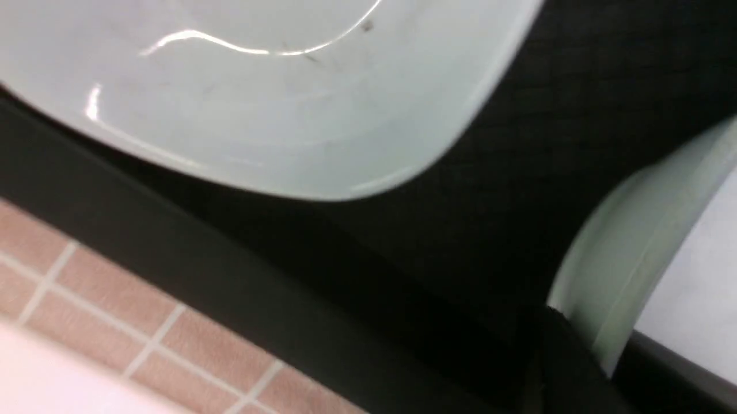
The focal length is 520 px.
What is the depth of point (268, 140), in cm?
13.8
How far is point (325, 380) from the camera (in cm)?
15.6
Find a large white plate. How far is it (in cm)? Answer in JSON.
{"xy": [295, 98], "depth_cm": 14.1}
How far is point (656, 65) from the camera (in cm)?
14.8
